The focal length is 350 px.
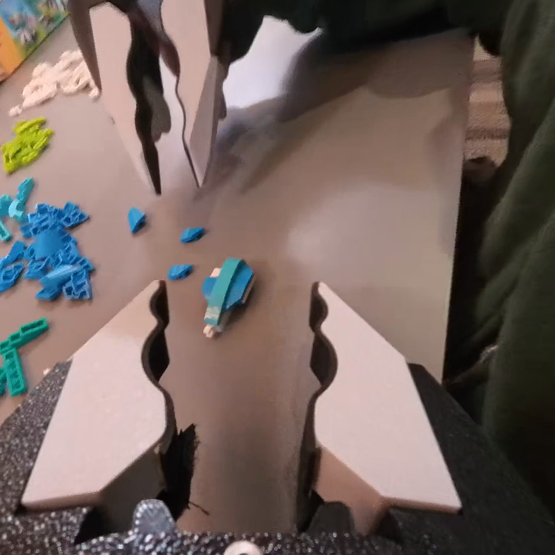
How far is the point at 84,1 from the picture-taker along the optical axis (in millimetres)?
210

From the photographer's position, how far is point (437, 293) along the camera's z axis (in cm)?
17.3

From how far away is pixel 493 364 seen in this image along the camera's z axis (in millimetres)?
140

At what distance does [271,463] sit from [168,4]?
236mm

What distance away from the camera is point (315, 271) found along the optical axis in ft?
0.633

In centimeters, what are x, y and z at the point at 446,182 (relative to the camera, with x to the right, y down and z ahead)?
(9.0, -4.8, 21.3)

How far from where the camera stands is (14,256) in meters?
0.244

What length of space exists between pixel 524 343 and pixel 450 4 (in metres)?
0.254

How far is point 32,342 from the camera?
0.649ft

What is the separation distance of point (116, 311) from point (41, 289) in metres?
0.064

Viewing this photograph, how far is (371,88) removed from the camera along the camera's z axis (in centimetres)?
28.2

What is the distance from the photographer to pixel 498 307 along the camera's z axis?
6.13 inches

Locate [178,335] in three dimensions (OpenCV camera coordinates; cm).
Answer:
(-5.5, 3.4, 18.3)

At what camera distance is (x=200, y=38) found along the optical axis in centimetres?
20.1

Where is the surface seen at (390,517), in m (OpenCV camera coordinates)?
(0.019, 0.042, 0.058)
